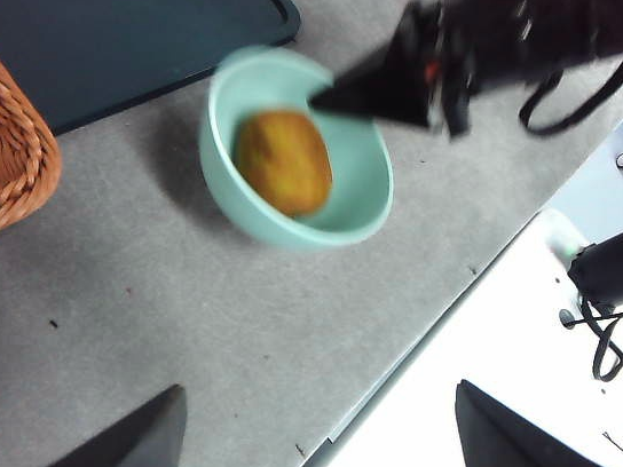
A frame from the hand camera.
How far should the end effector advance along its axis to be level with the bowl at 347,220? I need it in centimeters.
23.6 cm.

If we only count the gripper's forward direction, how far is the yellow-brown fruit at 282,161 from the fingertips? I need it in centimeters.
22.1 cm.

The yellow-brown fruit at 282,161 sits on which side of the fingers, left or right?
Left.

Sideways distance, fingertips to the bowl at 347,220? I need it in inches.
0.6 in right.

